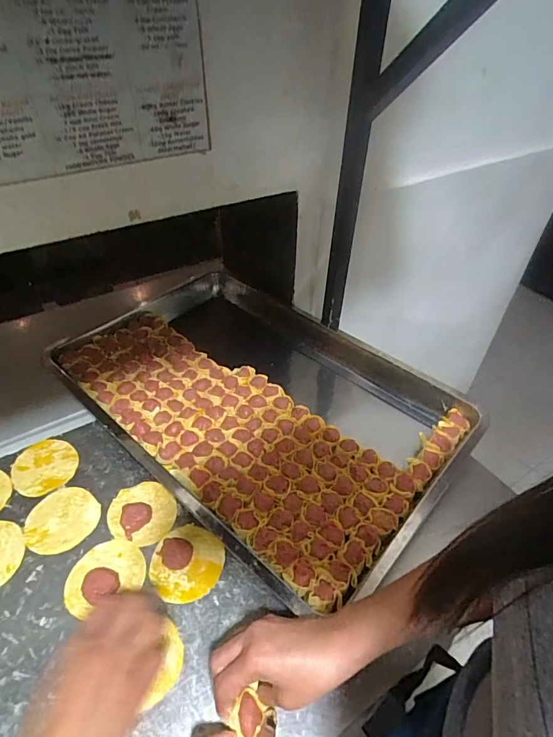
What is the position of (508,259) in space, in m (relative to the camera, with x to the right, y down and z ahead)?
(0.628, -0.295, 1.153)

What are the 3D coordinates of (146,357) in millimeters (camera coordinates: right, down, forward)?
(-212, -18, 693)

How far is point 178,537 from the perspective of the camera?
1.662 ft

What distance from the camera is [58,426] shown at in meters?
0.632

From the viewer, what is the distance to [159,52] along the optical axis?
17.92 inches

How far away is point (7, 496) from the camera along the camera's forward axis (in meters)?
0.542

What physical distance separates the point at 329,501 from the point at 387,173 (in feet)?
1.684

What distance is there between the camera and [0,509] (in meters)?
0.528

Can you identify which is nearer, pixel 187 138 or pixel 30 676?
pixel 30 676

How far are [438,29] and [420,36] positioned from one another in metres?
0.019

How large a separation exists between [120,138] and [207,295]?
0.402 m

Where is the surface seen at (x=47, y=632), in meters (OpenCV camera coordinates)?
(-0.233, 0.269, 0.434)

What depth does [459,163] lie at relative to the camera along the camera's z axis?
791 mm

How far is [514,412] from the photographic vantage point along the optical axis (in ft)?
6.551

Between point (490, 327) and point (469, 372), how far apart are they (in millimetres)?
165

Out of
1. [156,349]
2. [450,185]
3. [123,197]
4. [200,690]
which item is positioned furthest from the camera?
[450,185]

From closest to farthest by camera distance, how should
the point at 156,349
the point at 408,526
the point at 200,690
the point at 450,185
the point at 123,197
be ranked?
the point at 200,690, the point at 408,526, the point at 123,197, the point at 156,349, the point at 450,185

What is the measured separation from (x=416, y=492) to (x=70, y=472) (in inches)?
17.86

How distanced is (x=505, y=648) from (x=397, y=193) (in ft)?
2.338

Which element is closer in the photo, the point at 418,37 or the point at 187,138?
the point at 418,37

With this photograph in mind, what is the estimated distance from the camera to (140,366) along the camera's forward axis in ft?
2.210

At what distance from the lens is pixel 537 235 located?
3.740ft

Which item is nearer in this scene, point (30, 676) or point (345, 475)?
point (30, 676)
